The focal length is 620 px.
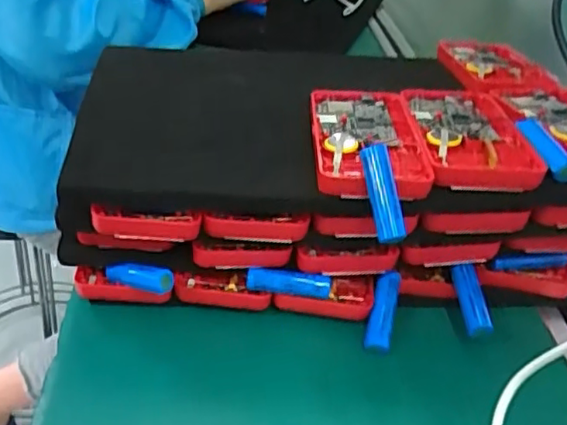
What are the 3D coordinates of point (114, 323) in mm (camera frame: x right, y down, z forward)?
(-108, 71, 386)

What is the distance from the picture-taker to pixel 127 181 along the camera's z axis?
318mm

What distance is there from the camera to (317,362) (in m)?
0.385

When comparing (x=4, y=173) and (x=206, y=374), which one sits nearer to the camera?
(x=206, y=374)

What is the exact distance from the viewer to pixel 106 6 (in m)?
0.657

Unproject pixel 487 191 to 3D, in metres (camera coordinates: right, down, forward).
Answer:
(0.111, -0.011, 0.356)

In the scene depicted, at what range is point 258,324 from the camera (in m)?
0.392

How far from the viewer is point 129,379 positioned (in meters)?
0.382

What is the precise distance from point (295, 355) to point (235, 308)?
47 millimetres

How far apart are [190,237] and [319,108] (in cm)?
13.7

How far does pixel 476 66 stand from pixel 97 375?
38.0 centimetres

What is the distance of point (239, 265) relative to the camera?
0.376 m

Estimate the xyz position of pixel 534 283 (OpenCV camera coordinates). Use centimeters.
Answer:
(16.6, 4.8, 43.4)

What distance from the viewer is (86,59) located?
0.660m

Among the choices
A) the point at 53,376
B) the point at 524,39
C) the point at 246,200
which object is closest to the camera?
the point at 246,200

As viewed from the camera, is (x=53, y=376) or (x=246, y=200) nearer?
(x=246, y=200)

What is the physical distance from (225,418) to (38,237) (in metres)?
0.552

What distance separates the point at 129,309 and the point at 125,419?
0.222 ft

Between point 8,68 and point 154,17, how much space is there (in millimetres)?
185

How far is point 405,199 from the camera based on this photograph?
1.142 ft

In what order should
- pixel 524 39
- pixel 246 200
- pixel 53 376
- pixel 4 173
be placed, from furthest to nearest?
pixel 524 39 → pixel 4 173 → pixel 53 376 → pixel 246 200

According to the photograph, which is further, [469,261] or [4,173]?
[4,173]

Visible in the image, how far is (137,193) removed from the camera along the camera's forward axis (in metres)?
0.325
